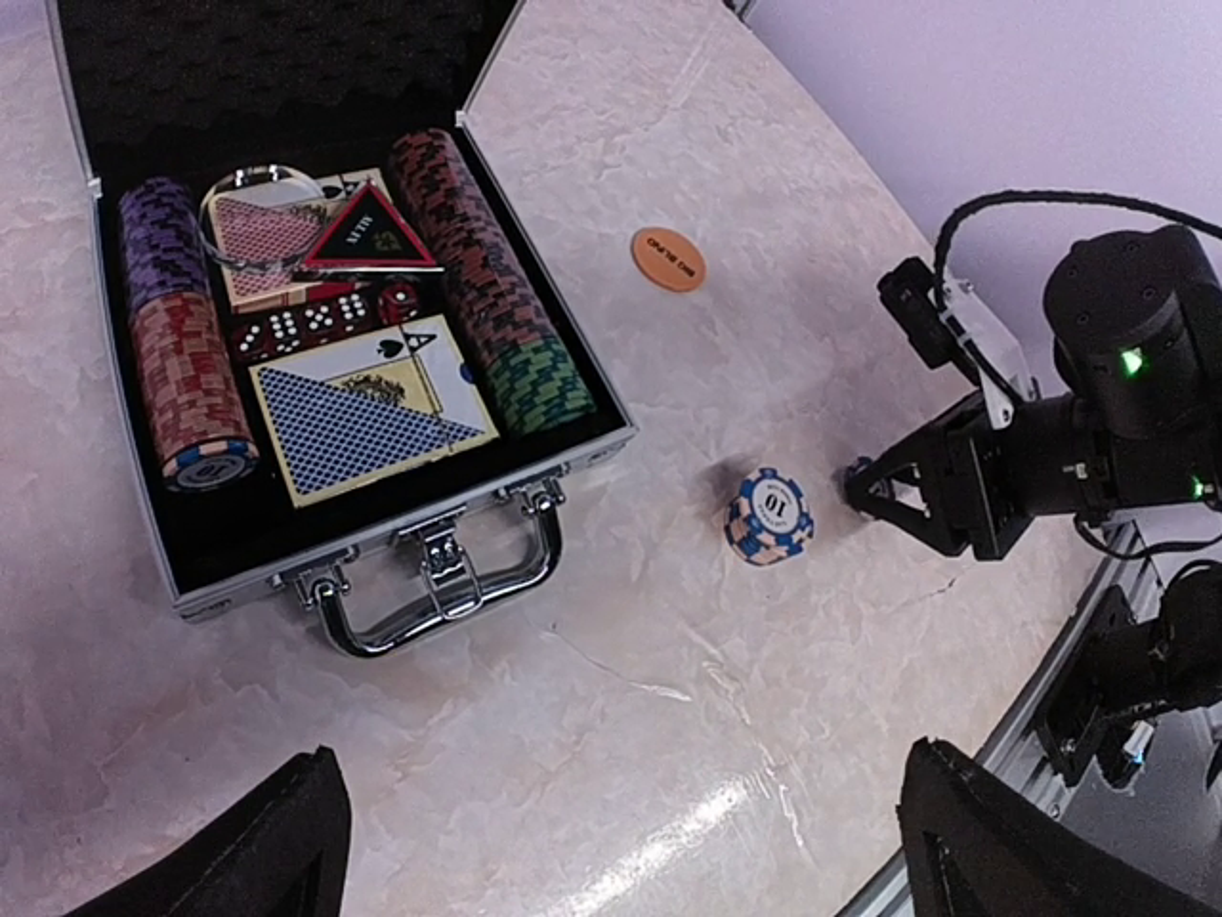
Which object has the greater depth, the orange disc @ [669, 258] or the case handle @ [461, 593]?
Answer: The orange disc
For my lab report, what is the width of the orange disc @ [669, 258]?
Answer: 5.0cm
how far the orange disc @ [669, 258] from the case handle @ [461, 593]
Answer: 24.4cm
